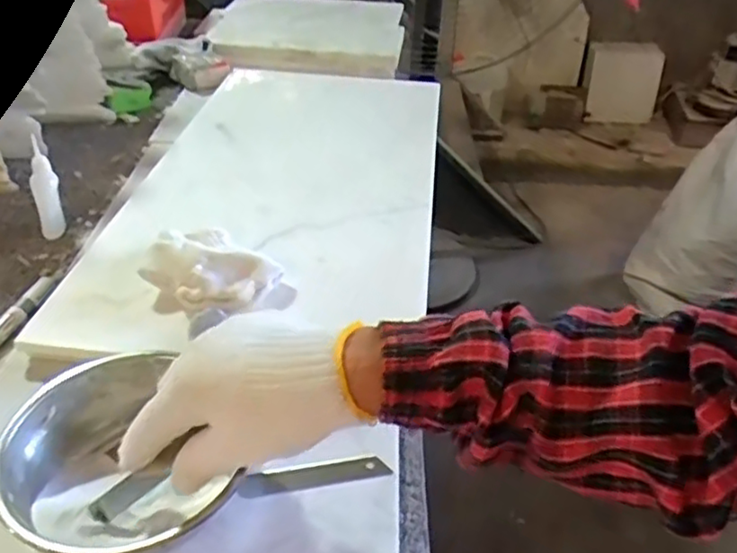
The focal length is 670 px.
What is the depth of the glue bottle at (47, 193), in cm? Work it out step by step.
Edges: (33, 133), (50, 240)
Physical size ≈ 10.6 cm
Size in pixels = √((50 − 33)² + (240 − 133)²) = 108 px
Distance = focal length × physical size ÷ size in pixels = 670 × 10.6 ÷ 108 = 65.8 cm
